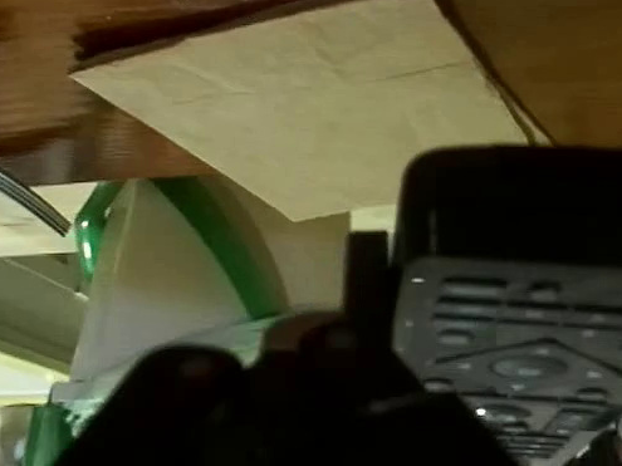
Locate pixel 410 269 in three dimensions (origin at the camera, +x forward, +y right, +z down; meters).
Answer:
(0.136, 0.015, 0.005)

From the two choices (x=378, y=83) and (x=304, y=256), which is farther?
(x=304, y=256)

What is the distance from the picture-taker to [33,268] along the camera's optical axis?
167.0 cm

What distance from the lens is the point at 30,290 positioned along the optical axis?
5.472 ft

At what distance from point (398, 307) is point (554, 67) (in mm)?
196

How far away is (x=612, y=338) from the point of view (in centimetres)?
15.0

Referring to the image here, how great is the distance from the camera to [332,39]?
0.292 metres

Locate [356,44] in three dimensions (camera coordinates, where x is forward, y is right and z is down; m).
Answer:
(0.295, 0.015, -0.061)

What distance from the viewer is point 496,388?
6.92 inches

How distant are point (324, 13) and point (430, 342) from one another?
0.149 metres

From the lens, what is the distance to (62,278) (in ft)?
5.702

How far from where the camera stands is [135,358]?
0.557m

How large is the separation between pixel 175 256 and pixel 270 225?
0.208ft

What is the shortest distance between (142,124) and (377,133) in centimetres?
9.7

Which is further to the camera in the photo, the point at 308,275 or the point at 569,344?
the point at 308,275

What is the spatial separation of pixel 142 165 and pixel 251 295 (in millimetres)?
151

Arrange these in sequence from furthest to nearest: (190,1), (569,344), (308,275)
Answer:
1. (308,275)
2. (190,1)
3. (569,344)

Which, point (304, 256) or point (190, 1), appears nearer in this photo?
point (190, 1)

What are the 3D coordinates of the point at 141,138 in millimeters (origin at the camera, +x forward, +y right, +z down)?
(394, -71, -40)

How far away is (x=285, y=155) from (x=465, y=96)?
88mm

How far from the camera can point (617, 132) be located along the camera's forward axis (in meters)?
0.366

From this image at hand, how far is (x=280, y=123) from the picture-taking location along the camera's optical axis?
35.5 centimetres

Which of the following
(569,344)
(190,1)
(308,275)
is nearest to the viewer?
(569,344)
